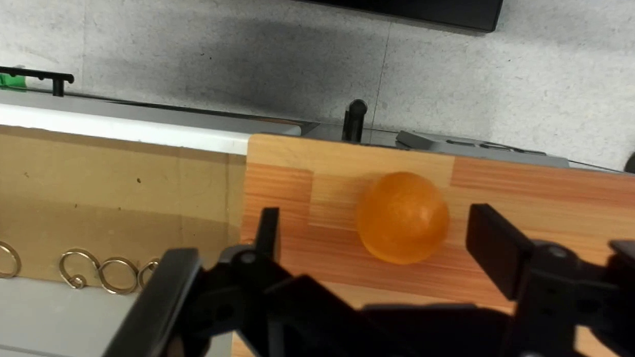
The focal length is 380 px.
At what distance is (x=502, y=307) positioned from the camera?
8.68 inches

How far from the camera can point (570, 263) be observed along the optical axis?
4.41 inches

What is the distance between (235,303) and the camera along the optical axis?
0.11 metres

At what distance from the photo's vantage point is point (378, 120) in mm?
812

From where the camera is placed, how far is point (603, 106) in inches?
29.98

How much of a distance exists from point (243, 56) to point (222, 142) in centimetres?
62.0

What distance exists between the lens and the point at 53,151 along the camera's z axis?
0.31 metres

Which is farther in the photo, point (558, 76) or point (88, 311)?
point (558, 76)

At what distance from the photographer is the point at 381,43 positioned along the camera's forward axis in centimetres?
77.7

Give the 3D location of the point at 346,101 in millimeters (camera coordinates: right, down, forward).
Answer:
(62, -165, 810)

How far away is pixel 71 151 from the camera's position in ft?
1.02

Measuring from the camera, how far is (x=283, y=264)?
0.23m

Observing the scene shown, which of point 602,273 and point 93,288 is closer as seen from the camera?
point 602,273

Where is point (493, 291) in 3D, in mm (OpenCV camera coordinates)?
(103, 66, 220)

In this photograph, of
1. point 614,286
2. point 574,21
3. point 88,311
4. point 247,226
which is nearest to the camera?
point 614,286

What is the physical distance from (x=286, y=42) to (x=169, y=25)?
0.837 ft

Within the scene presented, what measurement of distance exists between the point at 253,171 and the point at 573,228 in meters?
0.19

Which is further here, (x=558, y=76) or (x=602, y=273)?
(x=558, y=76)

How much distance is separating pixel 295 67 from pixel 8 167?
576mm

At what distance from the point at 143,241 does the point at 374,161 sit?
226mm

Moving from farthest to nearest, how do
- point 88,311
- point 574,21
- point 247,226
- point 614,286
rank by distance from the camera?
point 574,21 > point 88,311 > point 247,226 > point 614,286

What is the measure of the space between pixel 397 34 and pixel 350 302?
26.41 inches

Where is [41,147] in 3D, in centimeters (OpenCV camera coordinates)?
(-22.7, -2.6, 31.1)
